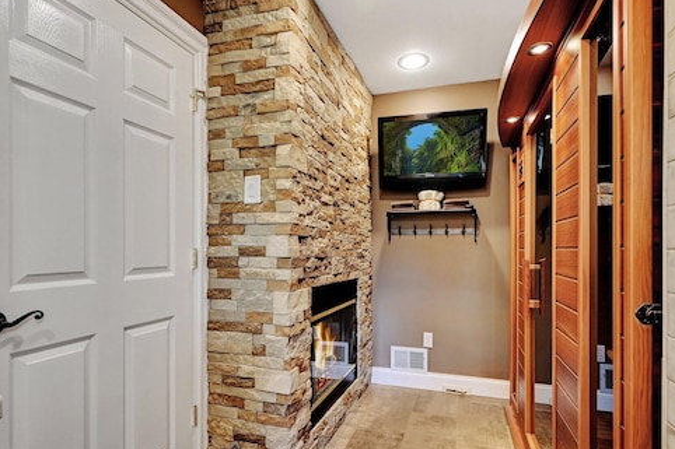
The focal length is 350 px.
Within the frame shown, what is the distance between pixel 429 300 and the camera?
303 cm

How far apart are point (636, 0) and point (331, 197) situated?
1666 mm

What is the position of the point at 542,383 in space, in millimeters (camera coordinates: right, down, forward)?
(1494, 1162, 2404)

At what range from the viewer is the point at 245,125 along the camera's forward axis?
1820 millimetres

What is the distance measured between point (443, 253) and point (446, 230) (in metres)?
0.21

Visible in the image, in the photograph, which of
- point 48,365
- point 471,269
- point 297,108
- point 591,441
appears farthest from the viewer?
point 471,269

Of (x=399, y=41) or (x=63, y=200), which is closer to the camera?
(x=63, y=200)

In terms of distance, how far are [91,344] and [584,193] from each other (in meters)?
1.75

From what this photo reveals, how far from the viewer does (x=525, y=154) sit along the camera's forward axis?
6.84ft

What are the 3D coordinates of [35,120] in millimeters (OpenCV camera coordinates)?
(-951, -321, 1203)

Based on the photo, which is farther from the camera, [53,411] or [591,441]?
[53,411]

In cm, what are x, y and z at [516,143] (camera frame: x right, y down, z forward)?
(126, -56, 246)

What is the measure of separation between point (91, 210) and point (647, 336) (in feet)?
5.53

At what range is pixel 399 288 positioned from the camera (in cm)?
312

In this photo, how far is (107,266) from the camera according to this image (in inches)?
54.5

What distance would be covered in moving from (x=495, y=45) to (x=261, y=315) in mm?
2315

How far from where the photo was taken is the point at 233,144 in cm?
184

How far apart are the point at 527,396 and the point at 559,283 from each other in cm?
106

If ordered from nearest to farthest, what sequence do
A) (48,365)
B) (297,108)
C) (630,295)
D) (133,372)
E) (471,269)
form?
(630,295) → (48,365) → (133,372) → (297,108) → (471,269)

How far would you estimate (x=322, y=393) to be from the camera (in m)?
2.13

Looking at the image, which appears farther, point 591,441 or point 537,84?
point 537,84

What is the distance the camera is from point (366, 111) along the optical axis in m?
3.11

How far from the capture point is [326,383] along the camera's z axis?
223 centimetres
